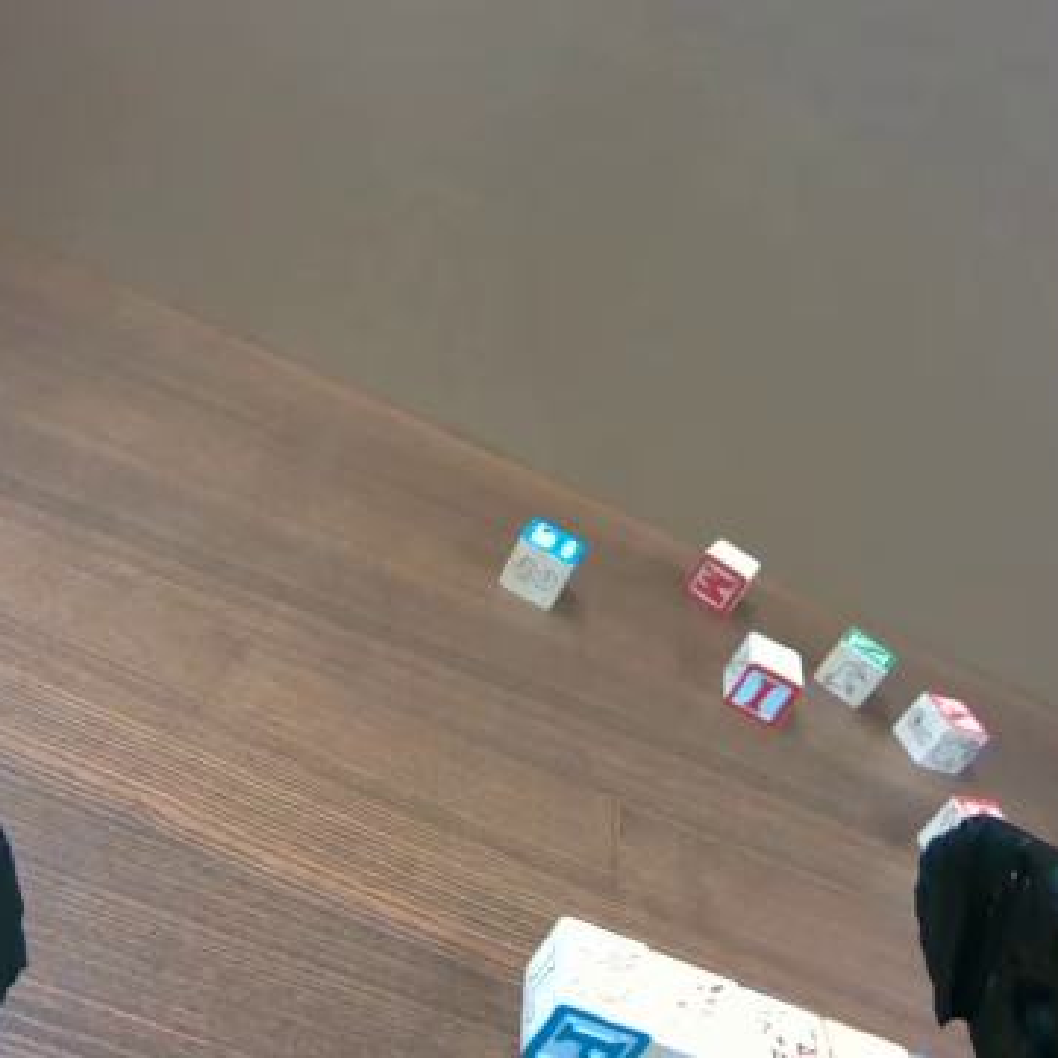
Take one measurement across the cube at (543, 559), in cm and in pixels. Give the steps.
Real size: about 3.9 cm
Edge pixels: (524, 595), (561, 529)
Size in pixels = sqrt((561 - 524)^2 + (595 - 529)^2) = 76 px
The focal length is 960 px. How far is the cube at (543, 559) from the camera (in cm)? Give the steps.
Depth = focal length * real size / size in pixels = 960 * 3.9 / 76 = 49.3 cm
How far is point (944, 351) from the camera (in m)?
0.564
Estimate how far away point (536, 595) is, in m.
0.492
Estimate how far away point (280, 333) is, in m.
0.615
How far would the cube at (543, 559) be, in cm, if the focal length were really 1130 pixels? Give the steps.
Depth = focal length * real size / size in pixels = 1130 * 3.9 / 76 = 58.0 cm
